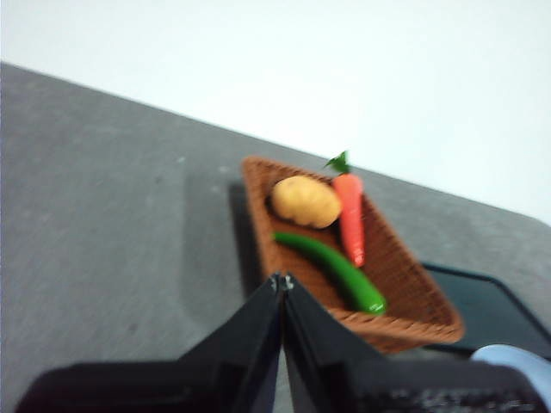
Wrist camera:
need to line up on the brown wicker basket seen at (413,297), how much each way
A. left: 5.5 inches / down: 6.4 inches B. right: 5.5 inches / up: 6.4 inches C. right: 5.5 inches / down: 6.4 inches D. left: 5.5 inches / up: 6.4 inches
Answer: C. right: 5.5 inches / down: 6.4 inches
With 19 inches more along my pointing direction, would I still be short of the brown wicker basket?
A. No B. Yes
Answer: A. No
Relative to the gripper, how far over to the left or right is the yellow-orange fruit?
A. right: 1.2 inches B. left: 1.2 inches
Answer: A. right: 1.2 inches
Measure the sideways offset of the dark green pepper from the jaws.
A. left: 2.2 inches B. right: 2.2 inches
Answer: B. right: 2.2 inches
